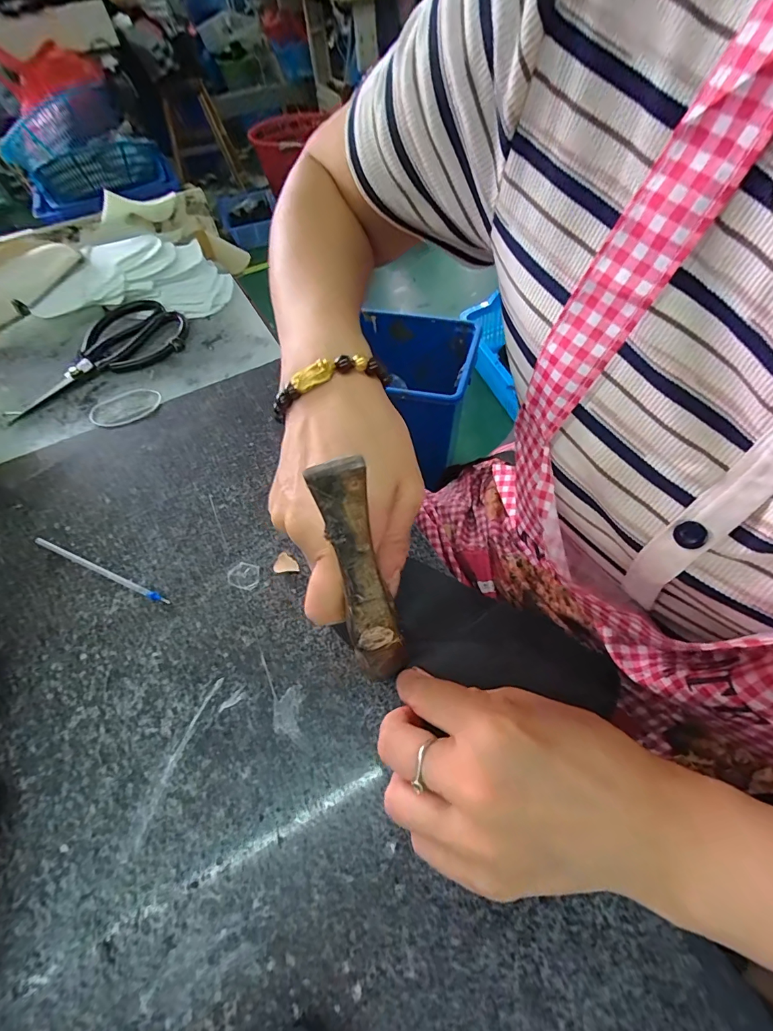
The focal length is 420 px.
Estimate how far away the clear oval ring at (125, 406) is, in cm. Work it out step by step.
Endpoints: (89, 420), (162, 397)
True span ~ 7.3 cm
Apparent span = sqrt((162 - 89)**2 + (420 - 397)**2) = 77 px
Distance from the camera = focal length * true span / apparent span = 420 * 7.3 / 77 = 39.8 cm
